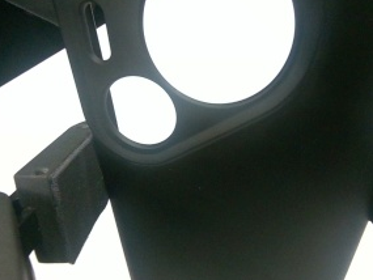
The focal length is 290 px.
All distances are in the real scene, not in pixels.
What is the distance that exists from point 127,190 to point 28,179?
2.6cm

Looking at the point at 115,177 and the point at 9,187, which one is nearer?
the point at 115,177

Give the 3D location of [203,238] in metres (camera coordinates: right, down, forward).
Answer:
(0.005, 0.030, 0.087)

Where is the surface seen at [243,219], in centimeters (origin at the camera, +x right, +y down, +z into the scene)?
(1.7, 2.3, 8.3)

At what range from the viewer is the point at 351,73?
0.065 metres

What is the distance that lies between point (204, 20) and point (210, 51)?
2.94 inches

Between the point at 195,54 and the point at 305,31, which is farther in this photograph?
the point at 195,54

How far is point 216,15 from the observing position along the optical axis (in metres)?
0.394

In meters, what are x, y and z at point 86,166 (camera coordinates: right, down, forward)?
(-0.027, 0.007, 0.081)

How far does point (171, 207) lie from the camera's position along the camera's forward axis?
0.084 m

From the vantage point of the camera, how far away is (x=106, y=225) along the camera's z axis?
0.770 ft

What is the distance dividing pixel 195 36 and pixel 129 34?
32.3 centimetres

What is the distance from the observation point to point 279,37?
328 mm

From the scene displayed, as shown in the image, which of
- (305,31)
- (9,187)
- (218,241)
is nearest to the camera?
(305,31)

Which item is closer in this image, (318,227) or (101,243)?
(318,227)

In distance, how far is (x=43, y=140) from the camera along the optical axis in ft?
1.075

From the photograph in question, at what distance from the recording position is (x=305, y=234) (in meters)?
0.083

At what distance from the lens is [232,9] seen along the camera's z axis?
1.282 ft

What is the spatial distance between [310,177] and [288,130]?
16mm

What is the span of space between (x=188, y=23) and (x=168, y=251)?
0.368 metres

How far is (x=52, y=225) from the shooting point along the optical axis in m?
0.073

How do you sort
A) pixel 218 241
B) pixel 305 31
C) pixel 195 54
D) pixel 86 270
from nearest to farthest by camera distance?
pixel 305 31 < pixel 218 241 < pixel 86 270 < pixel 195 54

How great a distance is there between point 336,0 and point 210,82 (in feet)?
0.825
